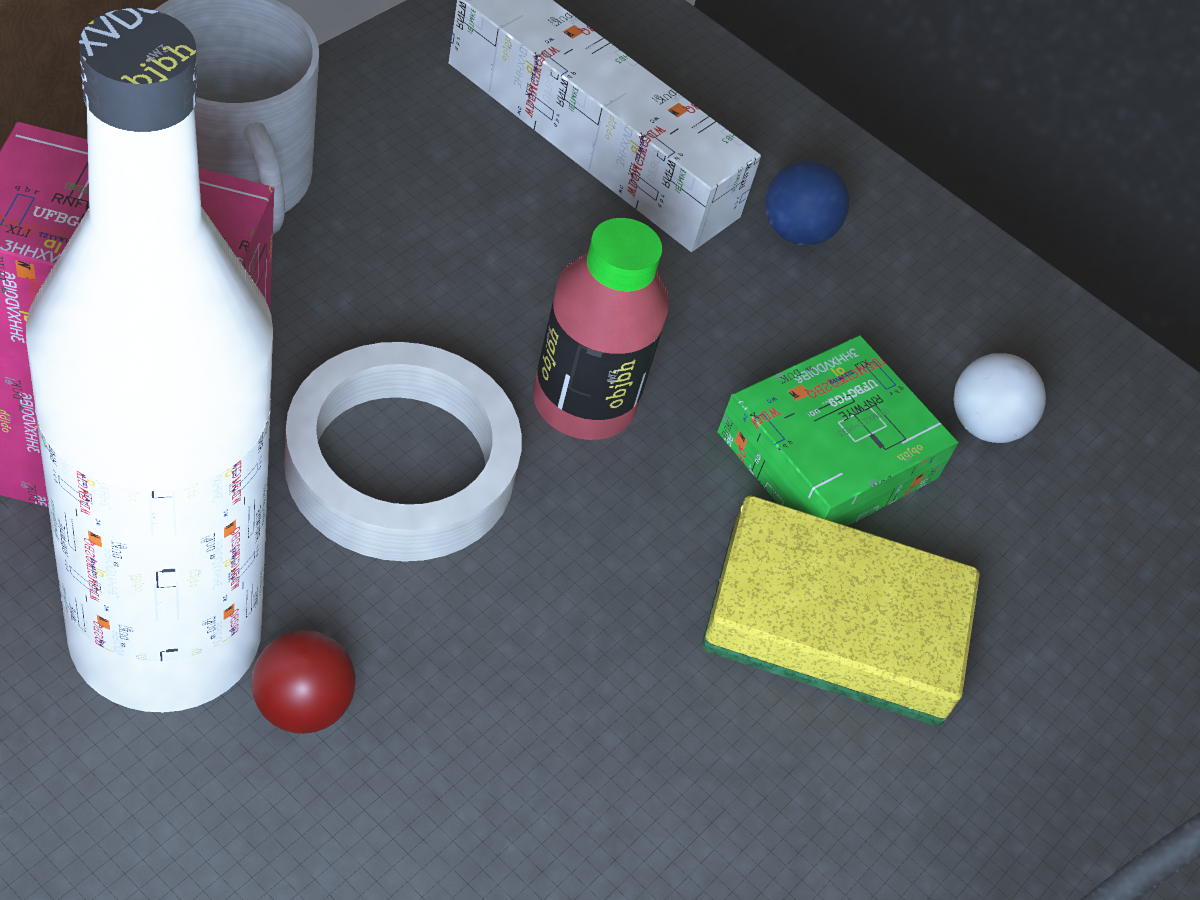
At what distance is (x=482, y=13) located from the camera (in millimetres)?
882

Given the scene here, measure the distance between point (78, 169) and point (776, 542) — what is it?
12.68 inches

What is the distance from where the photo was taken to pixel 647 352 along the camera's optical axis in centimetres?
74.9

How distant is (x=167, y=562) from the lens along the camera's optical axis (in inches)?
23.04

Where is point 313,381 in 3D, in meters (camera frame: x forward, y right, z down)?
(0.748, -0.125, -0.030)

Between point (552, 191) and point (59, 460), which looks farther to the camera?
point (552, 191)

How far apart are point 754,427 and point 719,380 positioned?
0.055 metres

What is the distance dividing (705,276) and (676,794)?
28.6 centimetres

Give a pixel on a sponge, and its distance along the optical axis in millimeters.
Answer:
(844, 611), 722 millimeters

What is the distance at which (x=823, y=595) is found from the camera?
725 mm

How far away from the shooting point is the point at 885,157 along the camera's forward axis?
0.940 metres

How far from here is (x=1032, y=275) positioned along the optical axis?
0.904m

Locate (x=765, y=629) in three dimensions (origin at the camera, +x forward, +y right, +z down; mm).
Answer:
(710, 69, 74)

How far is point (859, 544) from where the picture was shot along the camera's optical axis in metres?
0.745

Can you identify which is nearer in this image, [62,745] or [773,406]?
[62,745]

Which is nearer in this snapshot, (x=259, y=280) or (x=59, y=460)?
(x=59, y=460)

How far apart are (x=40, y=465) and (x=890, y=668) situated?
1.169 feet

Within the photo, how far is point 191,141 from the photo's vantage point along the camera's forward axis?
47.6cm
